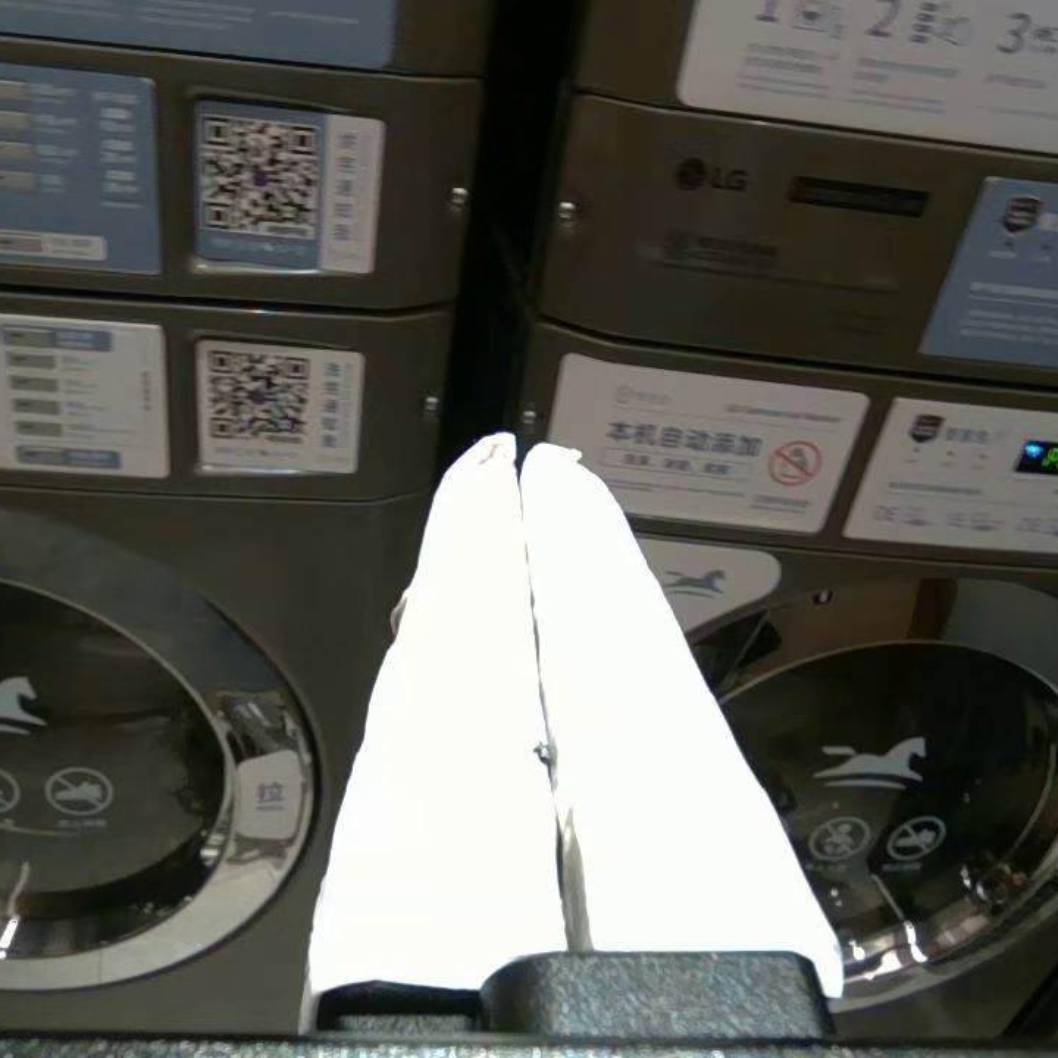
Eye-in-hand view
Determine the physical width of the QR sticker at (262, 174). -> roughly 2.6 in
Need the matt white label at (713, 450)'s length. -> roughly 7.7 in
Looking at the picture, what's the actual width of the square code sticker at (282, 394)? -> roughly 4.0 in
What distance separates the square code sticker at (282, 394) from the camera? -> roughly 24.0 in
